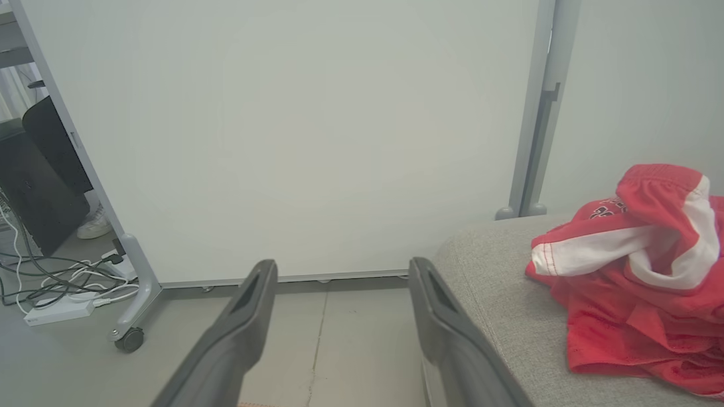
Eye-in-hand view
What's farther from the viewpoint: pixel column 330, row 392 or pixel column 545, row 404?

Pixel column 330, row 392, I'd say.

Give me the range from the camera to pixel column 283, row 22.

24.7 inches from the camera.

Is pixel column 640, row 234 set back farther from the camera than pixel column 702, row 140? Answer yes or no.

no

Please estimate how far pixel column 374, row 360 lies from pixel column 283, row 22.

roughly 28.0 inches

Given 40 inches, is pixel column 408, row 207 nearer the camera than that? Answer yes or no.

yes

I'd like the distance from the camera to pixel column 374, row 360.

Roughly 27.4 inches.

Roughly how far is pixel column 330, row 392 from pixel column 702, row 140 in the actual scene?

It's about 37.9 inches.

